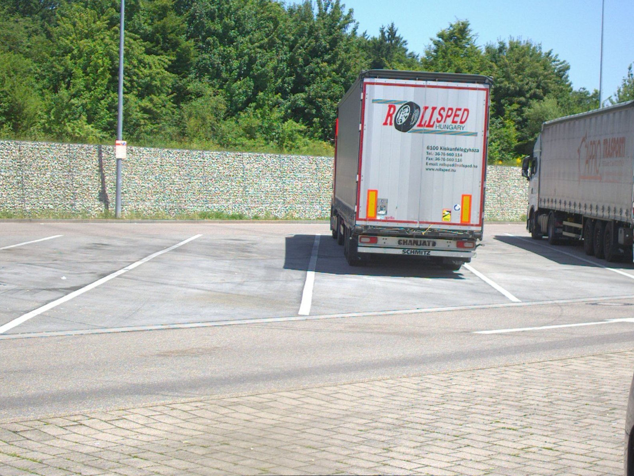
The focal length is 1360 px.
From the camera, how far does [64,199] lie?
1846 inches

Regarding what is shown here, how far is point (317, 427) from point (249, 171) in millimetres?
44630

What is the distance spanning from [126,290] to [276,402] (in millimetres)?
12367

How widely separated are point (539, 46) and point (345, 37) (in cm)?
1629

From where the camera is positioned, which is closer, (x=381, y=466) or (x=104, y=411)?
(x=381, y=466)

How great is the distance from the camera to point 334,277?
25.7 metres

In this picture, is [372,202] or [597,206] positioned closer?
[372,202]

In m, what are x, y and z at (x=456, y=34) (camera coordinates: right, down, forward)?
(7.24, -10.47, 70.35)

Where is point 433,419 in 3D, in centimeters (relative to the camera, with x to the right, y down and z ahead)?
(76, 117, 883)

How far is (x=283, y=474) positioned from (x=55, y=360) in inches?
246

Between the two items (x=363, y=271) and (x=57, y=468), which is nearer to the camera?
(x=57, y=468)

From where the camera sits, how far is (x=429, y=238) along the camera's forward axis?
2690cm

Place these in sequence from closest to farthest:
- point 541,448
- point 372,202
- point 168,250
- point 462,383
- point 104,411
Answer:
point 541,448 < point 104,411 < point 462,383 < point 372,202 < point 168,250

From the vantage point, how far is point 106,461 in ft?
24.0

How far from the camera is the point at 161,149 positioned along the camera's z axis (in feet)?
165

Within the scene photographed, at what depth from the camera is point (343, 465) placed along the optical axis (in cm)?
748

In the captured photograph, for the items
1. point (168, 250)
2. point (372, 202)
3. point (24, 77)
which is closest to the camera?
point (372, 202)

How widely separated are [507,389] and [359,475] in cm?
357

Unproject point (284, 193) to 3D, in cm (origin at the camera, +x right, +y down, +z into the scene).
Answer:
(-131, -174, 5412)

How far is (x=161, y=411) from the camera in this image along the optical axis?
8872 millimetres

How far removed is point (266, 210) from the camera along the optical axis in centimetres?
5322

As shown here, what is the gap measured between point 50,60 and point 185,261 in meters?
26.6

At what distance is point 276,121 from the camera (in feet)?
189
